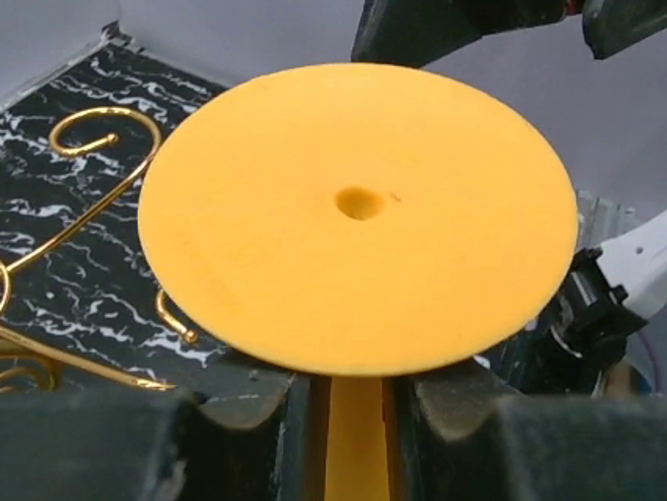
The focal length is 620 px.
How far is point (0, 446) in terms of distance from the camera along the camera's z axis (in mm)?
41

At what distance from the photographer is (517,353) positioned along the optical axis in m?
0.094

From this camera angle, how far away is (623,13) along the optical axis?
0.143 m

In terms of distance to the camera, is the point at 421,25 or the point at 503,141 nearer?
the point at 503,141

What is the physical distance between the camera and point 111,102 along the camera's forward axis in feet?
2.774

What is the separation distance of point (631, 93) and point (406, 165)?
702 millimetres

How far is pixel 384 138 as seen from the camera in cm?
11.4

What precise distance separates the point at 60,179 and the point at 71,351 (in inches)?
9.62

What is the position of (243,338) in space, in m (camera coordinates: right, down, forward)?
(-0.012, 0.012, 0.085)

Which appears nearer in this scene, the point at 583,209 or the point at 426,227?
the point at 426,227

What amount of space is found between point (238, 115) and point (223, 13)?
0.836 meters

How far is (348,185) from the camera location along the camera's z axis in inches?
4.14

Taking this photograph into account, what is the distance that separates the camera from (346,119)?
117 mm

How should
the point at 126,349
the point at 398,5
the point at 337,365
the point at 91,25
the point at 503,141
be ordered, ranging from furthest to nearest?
1. the point at 91,25
2. the point at 126,349
3. the point at 398,5
4. the point at 503,141
5. the point at 337,365

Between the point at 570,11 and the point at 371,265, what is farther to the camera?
the point at 570,11

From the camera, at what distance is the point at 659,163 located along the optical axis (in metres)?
0.747

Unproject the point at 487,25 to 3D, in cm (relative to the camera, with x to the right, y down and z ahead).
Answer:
(6.3, -9.2, 24.3)

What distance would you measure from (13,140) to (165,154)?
0.773 m

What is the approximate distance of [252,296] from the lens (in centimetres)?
9.0

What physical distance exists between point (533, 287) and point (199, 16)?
91.7 centimetres

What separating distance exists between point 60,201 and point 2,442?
2.434 ft

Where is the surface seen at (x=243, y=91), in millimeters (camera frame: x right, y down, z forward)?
(-18, -32, 121)

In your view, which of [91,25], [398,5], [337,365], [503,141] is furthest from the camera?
[91,25]
